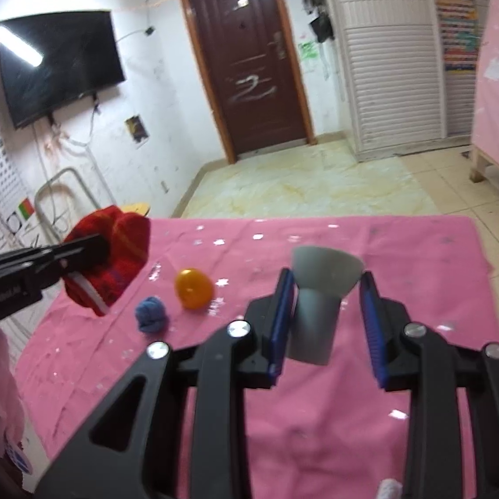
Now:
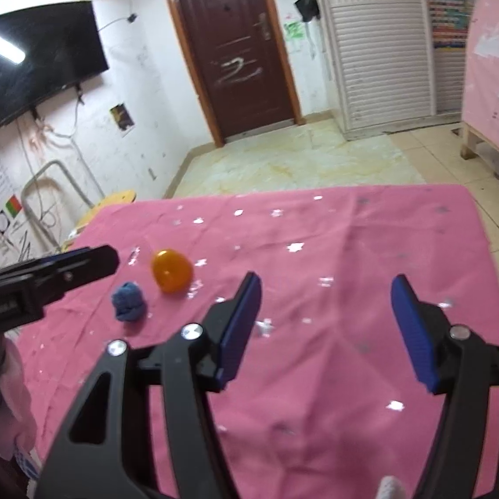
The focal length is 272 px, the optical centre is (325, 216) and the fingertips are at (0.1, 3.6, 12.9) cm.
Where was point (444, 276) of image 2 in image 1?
[446, 302]
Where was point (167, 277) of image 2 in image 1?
[190, 294]
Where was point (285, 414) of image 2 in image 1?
[300, 419]
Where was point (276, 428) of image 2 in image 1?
[292, 432]
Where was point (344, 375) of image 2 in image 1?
[353, 388]
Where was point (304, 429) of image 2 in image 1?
[316, 433]
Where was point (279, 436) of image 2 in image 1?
[294, 439]
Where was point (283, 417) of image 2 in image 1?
[299, 423]
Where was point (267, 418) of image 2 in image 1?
[283, 423]
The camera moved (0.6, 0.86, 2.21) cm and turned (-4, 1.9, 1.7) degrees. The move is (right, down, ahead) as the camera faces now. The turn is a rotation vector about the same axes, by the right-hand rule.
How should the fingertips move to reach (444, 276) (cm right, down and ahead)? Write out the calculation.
Same point in image 1: (446, 302)
Lens distortion: too large to triangulate
Depth by eye ≈ 18.1 cm
Right of the camera ≈ 8.7 cm
Down from the camera ≈ 4.4 cm
From the fingertips = (right, down, depth) - fingertips = (8.7, 4.4, 18.1) - (0.1, 3.6, 12.9) = (8.6, 0.8, 5.2) cm
Between the fingers? no
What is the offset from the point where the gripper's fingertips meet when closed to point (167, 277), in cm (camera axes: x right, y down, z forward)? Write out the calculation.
Same point in image 1: (190, 294)
Lens distortion: too large to triangulate
Depth by eye ≈ 20.9 cm
Right of the camera ≈ -14.1 cm
Down from the camera ≈ 5.5 cm
From the fingertips = (right, down, depth) - fingertips = (-14.1, 5.5, 20.9) - (0.1, 3.6, 12.9) = (-14.2, 1.9, 8.0) cm
Between the fingers? no
